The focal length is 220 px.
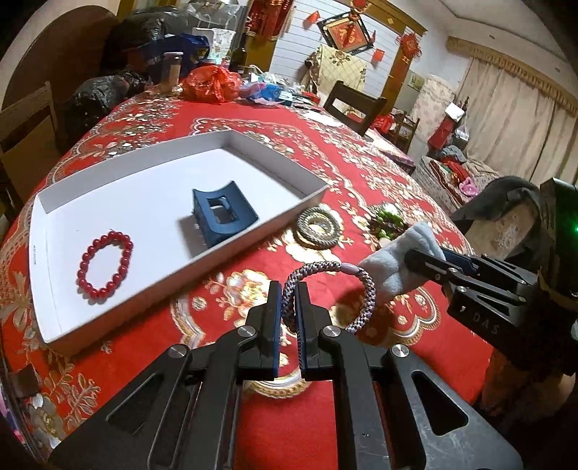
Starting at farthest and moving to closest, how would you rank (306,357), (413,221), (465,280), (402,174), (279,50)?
(279,50) → (402,174) → (413,221) → (465,280) → (306,357)

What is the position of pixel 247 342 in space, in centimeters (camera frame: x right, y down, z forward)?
(-1.4, 3.9, 7.4)

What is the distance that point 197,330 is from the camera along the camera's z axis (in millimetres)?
147

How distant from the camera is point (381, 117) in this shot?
2.917 m

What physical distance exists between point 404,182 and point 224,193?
46.1 centimetres

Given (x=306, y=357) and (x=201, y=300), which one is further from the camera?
(x=201, y=300)

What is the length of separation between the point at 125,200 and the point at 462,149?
3828 millimetres

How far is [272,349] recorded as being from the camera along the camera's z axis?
7.4 cm

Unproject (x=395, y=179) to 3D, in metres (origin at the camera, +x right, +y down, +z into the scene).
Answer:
(0.270, -0.140, 0.487)

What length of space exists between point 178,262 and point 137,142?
30.6 centimetres

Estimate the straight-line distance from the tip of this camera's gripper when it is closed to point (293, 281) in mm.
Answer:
9

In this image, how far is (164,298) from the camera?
15.4cm

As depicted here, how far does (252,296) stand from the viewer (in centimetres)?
18.1

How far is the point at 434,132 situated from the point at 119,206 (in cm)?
391.6

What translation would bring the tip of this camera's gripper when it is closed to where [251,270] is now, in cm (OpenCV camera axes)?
(-3.1, -0.3, 7.0)

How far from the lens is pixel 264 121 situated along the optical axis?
1.788 feet

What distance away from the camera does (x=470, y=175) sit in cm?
219.2

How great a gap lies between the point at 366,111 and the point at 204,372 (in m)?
0.998

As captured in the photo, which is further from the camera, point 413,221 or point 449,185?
point 449,185

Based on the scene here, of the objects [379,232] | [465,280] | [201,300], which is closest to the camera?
[465,280]

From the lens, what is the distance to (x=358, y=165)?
1.551ft

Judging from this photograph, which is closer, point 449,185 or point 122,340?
point 122,340

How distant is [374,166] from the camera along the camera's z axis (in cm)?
50.3

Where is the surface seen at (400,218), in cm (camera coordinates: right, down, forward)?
(17.3, -2.6, 30.5)

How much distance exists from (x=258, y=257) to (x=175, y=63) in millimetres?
815

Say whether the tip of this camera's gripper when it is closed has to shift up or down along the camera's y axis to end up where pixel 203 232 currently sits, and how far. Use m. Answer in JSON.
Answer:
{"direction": "up", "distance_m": 0.038}

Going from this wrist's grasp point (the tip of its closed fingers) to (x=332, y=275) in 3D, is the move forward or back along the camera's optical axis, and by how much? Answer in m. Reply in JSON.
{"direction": "forward", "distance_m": 0.089}
